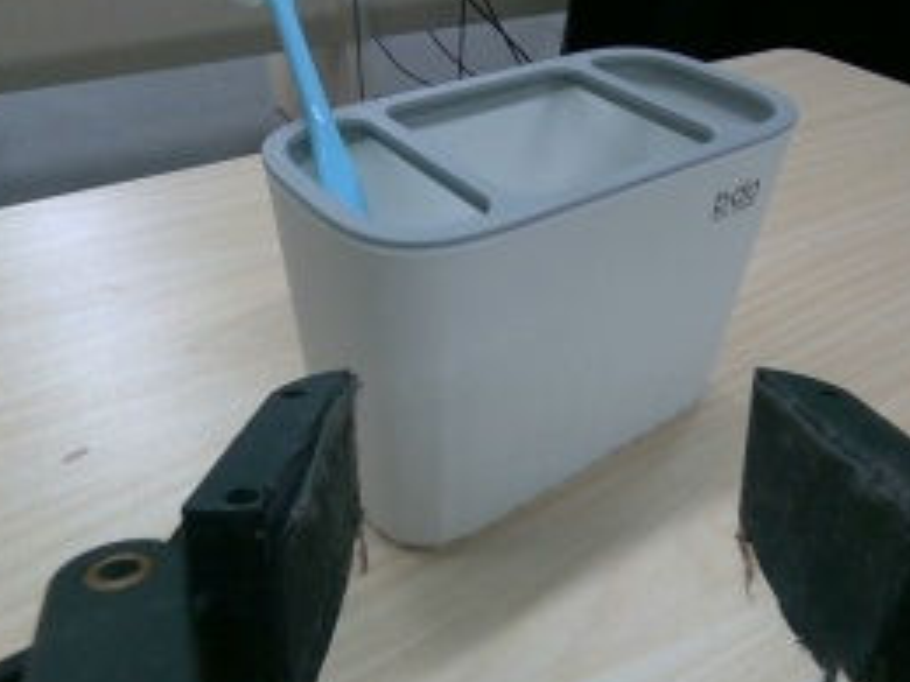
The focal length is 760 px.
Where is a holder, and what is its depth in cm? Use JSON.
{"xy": [523, 281], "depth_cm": 17.9}
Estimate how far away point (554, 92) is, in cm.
24.9
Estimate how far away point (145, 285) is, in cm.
34.1
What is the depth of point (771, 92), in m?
0.232
